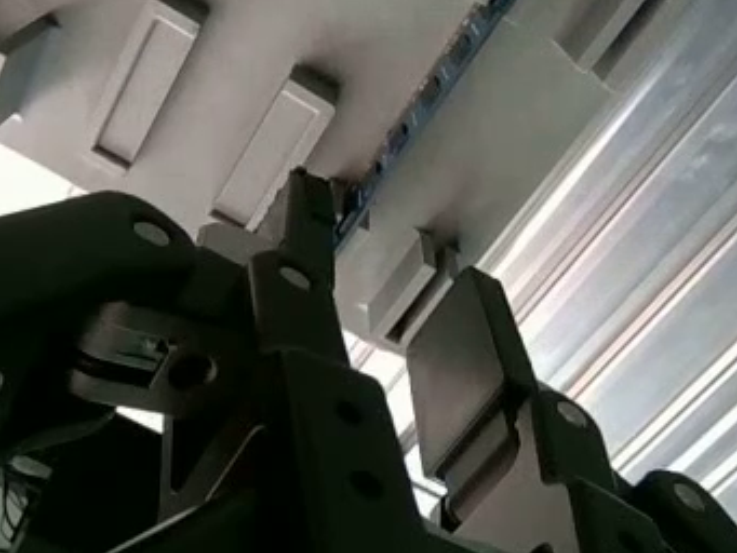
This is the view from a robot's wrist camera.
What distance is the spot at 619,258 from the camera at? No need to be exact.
310 mm

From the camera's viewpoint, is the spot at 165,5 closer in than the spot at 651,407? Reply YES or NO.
YES

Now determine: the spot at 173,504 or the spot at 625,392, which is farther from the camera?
the spot at 625,392

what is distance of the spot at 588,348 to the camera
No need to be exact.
329 mm

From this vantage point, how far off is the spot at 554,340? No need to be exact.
327 mm

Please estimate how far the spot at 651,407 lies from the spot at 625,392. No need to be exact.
13 mm

